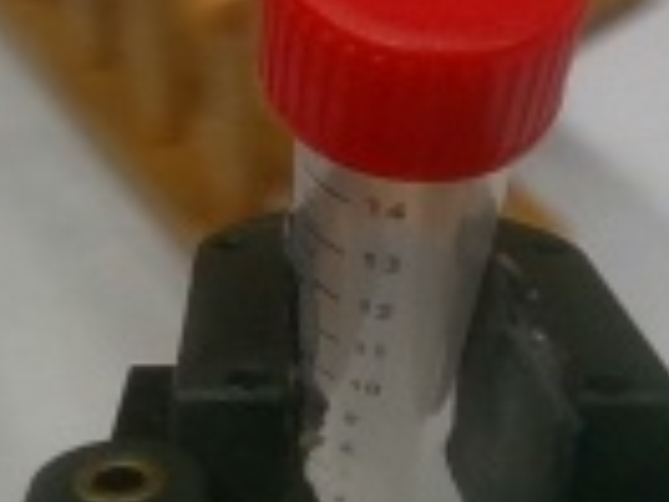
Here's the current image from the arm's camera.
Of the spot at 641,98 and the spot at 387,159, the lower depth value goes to the spot at 387,159.
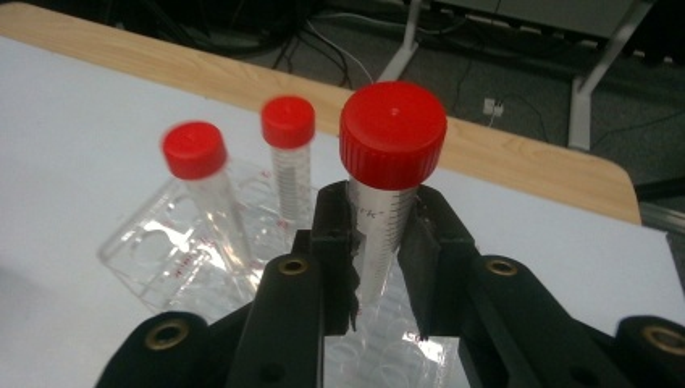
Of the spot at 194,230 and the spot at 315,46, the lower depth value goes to the spot at 194,230.
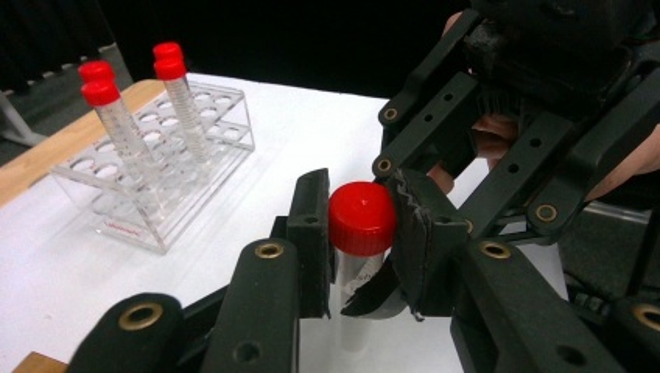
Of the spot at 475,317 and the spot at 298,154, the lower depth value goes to the spot at 475,317.
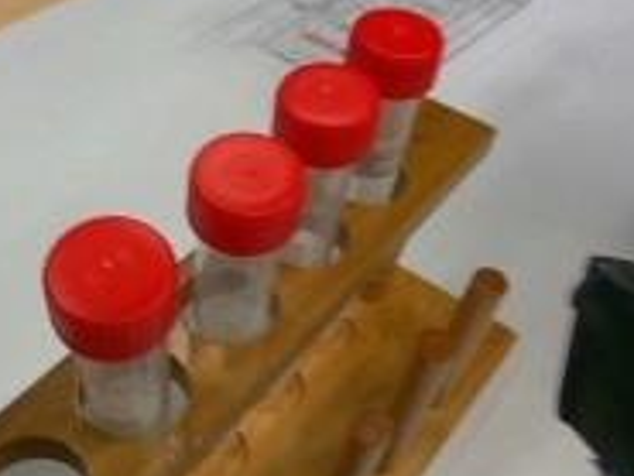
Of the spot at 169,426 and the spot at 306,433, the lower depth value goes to the spot at 169,426.
